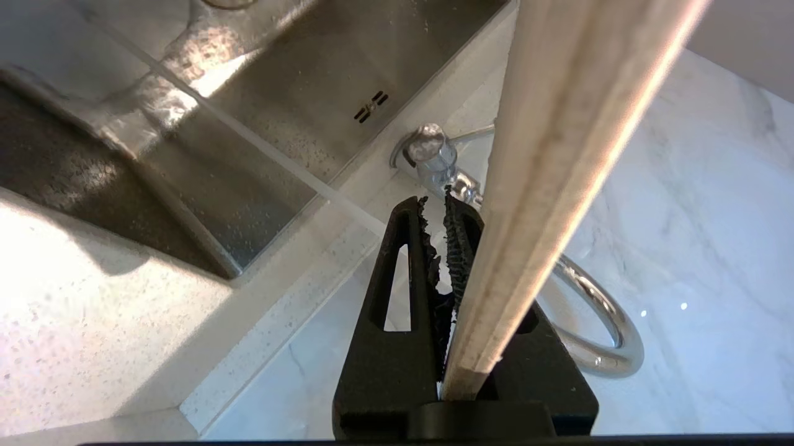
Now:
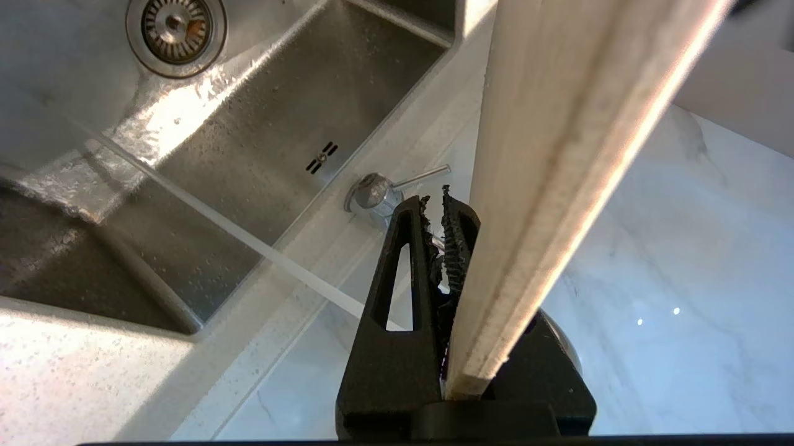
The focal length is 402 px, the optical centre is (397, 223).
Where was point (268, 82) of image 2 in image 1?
[316, 23]
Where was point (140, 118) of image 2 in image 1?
[188, 46]
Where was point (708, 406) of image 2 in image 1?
[758, 394]
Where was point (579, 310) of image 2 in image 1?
[626, 286]
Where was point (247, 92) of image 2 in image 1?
[293, 33]
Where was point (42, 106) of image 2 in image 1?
[88, 23]
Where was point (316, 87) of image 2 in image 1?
[367, 32]
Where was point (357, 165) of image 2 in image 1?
[408, 117]
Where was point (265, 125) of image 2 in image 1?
[311, 69]
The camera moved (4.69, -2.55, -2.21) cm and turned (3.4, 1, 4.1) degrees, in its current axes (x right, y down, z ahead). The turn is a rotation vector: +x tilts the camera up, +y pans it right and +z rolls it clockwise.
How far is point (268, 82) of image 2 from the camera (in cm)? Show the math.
In image 1: (316, 23)
Lens distortion: small
Corrected for the turn = (316, 23) rotated by (-3.4, -1, -4.1) degrees = (298, 58)
Shift in x = 298 − 268 = 30 px
Pixels from centre = 298 − 397 = -99 px
Depth = (focal length × move right − pixels from centre × move ahead) / shift = (402 × 4.69 − (-99) × (-2.21)) / 30 = (1885.38 − 218.79) / 30 = 1666.59 / 30 = 55.6 cm
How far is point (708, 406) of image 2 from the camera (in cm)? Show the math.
In image 1: (758, 394)
Lens distortion: small
Corrected for the turn = (758, 394) rotated by (-3.4, -1, -4.1) degrees = (767, 393)
Shift in x = 767 − 708 = 59 px
Pixels from centre = 767 − 397 = 370 px
Depth = (focal length × move right − pixels from centre × move ahead) / shift = (402 × 4.69 − 370 × (-2.21)) / 59 = (1885.38 − (-817.7)) / 59 = 2703.08 / 59 = 45.8 cm
